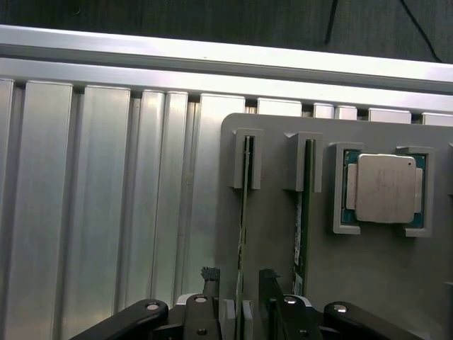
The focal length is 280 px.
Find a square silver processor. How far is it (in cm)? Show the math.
Location: (386, 185)
Opposite edges: (384, 222), (387, 154)
Size in the image = √((387 - 384)² + (222 - 154)²) = 68 px
True size ≈ 4.3 cm
Depth = focal length × true size / size in the image = 280 × 4.3 / 68 = 17.7 cm
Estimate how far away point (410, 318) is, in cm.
18.7
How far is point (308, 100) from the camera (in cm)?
19.5
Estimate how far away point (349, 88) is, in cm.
19.7
